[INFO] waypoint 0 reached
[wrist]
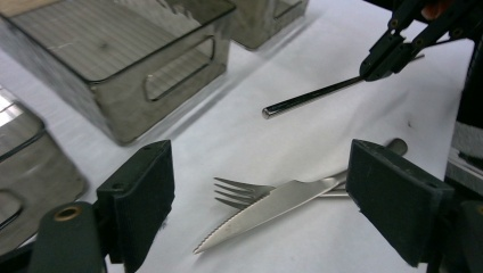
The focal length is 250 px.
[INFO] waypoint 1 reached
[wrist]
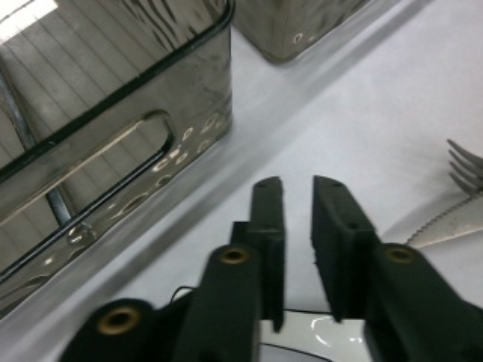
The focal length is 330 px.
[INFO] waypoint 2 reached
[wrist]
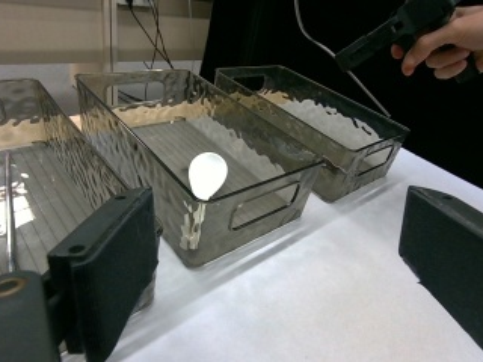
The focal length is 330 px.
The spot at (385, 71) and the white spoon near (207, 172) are 30 in apart.
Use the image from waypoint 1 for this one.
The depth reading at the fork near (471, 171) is 6 in.
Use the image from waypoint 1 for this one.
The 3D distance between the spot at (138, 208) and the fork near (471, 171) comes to 6 in.
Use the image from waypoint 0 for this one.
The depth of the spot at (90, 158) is 8 in.
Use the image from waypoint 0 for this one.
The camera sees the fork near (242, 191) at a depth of 8 in.
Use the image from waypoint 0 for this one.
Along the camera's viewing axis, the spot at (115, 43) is 12 in out.
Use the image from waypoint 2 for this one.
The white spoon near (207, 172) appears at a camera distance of 14 in.
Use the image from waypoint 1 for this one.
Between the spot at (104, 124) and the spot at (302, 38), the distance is 5 in.
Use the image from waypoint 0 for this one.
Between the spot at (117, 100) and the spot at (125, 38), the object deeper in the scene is the spot at (125, 38).
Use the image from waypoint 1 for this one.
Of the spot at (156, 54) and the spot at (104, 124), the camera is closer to the spot at (104, 124).
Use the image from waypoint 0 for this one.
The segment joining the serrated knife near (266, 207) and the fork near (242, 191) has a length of 1 in.
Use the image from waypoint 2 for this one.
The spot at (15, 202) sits 12 in from the camera.
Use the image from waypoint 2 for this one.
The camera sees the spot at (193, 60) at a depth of 72 in.
